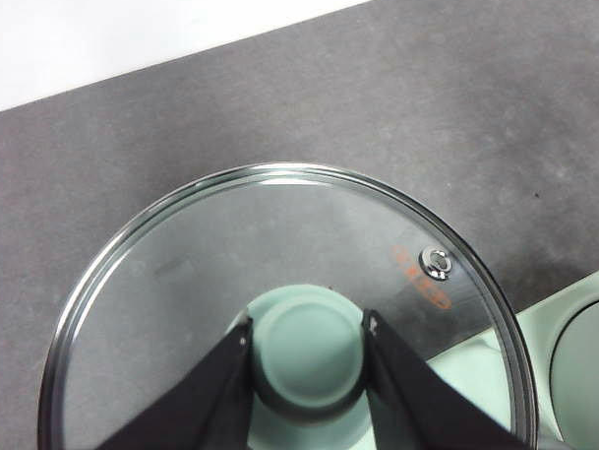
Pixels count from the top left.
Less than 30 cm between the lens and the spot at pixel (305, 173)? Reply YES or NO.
YES

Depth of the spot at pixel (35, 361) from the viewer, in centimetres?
I'd estimate 34.7 cm.

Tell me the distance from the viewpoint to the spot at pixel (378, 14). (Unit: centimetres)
Close to 51.7 cm.

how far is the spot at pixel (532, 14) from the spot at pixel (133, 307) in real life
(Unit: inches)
Straight line: 21.5 in.

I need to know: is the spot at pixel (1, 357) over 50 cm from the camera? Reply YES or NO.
NO

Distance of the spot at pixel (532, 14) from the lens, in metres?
The camera is 0.528 m from the spot at pixel (532, 14).

